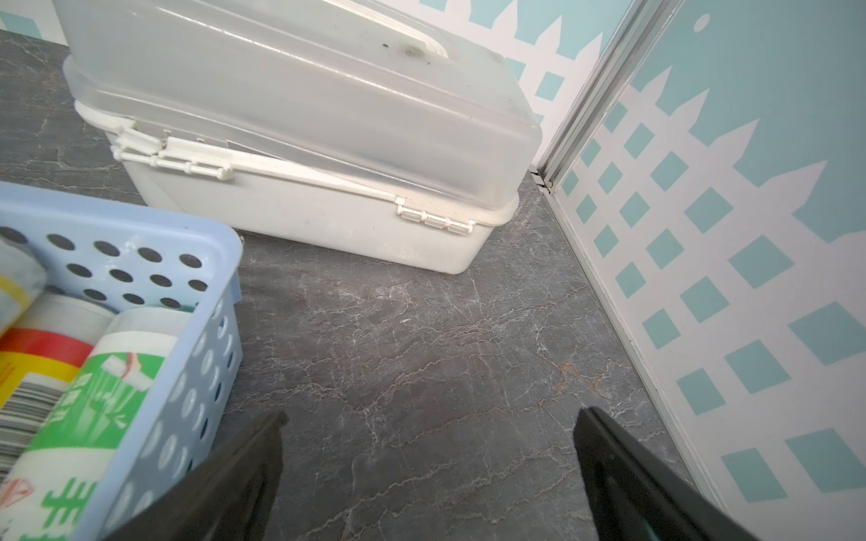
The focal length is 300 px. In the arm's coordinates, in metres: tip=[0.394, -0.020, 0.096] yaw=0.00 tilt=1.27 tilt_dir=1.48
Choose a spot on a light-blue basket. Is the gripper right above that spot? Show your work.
Light-blue basket: pixel (79, 231)
Where the gripper would land: (382, 494)
Gap right in the image ≈ -0.139 m
Gap up in the image ≈ 0.058 m
Image right, in the arm's axes = (cos(yaw), sin(yaw)) = (cos(0.00), sin(0.00)) = (1.000, 0.000)
Image up, in the arm's axes = (-sin(yaw), cos(yaw)) = (0.000, 1.000)
Move = gap right × image right + gap up × image up = -0.139 × (1.000, 0.000) + 0.058 × (0.000, 1.000) = (-0.139, 0.058) m
Target = tip + move = (0.394, -0.020) + (-0.139, 0.058) = (0.255, 0.038) m
Distance to move = √((-0.139)² + 0.058²) = 0.151 m
Lined up (within 0.02 m)? 0.151 ≥ 0.02, so no
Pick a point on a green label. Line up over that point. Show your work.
Green label: pixel (91, 418)
Where the gripper would land: (382, 494)
Gap right in the image ≈ -0.110 m
Gap up in the image ≈ 0.005 m
Image right, in the arm's axes = (cos(yaw), sin(yaw)) = (cos(0.00), sin(0.00)) = (1.000, 0.000)
Image up, in the arm's axes = (-sin(yaw), cos(yaw)) = (0.000, 1.000)
Move = gap right × image right + gap up × image up = -0.110 × (1.000, 0.000) + 0.005 × (0.000, 1.000) = (-0.110, 0.005) m
Target = tip + move = (0.394, -0.020) + (-0.110, 0.005) = (0.284, -0.015) m
Distance to move = √((-0.110)² + 0.005²) = 0.110 m
Already lined up (within 0.02 m)? 0.110 ≥ 0.02, so no
